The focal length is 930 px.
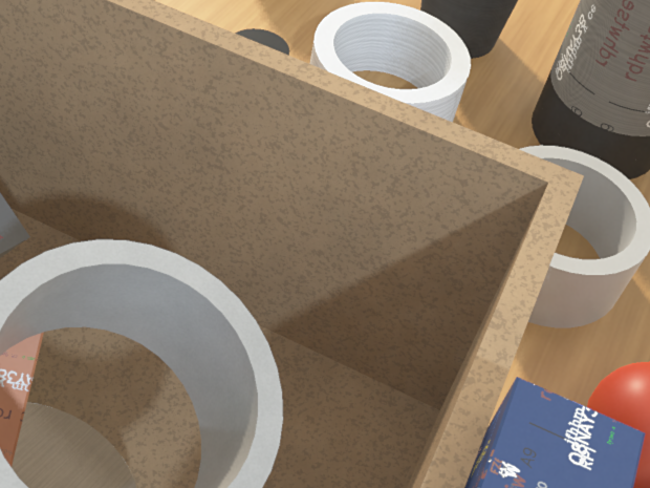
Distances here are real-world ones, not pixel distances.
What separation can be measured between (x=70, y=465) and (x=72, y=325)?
7.9 centimetres

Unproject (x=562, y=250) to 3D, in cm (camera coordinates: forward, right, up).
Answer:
(56.0, 14.3, -0.4)

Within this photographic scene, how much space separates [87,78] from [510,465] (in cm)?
26.7

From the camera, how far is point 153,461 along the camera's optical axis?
42.9cm

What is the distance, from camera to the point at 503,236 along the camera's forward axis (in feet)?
1.22

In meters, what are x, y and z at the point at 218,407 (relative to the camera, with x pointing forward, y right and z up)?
(0.295, -0.034, -0.052)

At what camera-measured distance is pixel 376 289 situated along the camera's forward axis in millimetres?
427

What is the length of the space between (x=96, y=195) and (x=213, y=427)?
0.21 m

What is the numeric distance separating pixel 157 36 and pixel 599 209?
29.5 centimetres

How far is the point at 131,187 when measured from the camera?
17.88 inches

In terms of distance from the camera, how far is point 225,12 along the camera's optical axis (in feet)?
2.17

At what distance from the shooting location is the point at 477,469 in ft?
0.84

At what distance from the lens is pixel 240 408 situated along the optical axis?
280mm

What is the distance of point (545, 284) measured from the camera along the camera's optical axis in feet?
1.62

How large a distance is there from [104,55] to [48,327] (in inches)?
5.86

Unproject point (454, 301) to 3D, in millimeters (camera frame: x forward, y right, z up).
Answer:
(411, 57, -26)

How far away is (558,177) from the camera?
347mm
